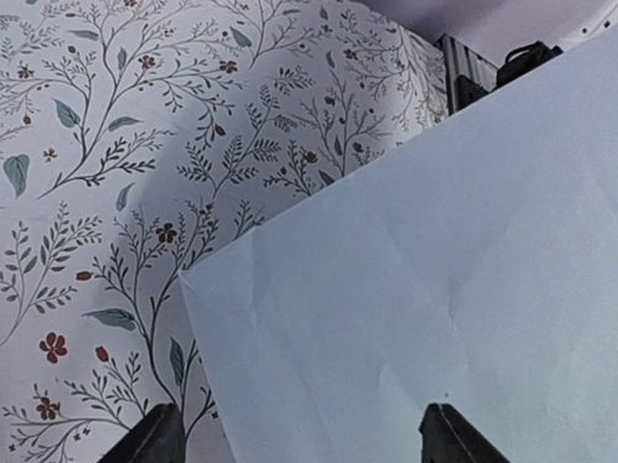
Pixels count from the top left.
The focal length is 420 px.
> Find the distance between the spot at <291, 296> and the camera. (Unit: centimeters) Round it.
19 cm
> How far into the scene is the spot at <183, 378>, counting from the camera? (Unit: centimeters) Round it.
23 cm
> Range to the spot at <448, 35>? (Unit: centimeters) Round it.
62 cm
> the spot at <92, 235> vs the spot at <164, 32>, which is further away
the spot at <164, 32>
